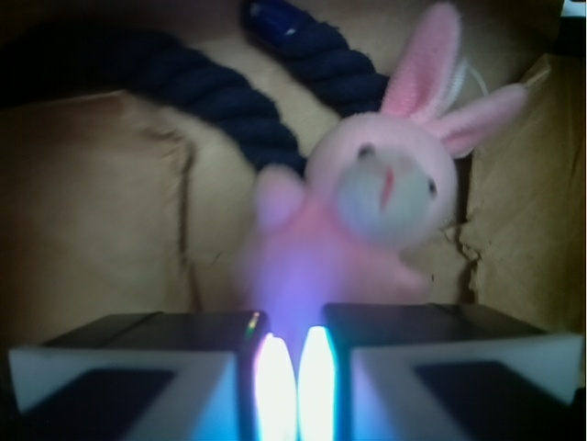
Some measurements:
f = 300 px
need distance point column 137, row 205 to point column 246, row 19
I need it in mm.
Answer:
65mm.
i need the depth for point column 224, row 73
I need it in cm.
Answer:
8.3cm.
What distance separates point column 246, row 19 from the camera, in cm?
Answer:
8.3cm.
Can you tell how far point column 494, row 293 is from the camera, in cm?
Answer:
11.7cm.
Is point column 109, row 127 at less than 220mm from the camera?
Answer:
Yes.
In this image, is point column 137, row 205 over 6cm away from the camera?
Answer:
Yes.
